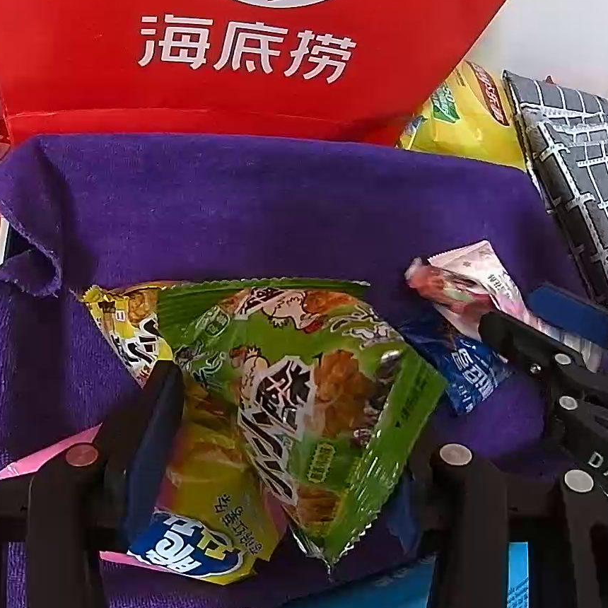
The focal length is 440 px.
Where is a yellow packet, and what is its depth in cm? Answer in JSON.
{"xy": [468, 116], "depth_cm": 27.6}
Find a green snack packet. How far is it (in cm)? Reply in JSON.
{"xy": [330, 394], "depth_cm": 8.5}
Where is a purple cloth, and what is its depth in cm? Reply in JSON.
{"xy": [106, 208], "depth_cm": 20.7}
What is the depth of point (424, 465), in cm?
7.3
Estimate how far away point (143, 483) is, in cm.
7.7
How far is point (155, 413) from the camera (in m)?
0.090
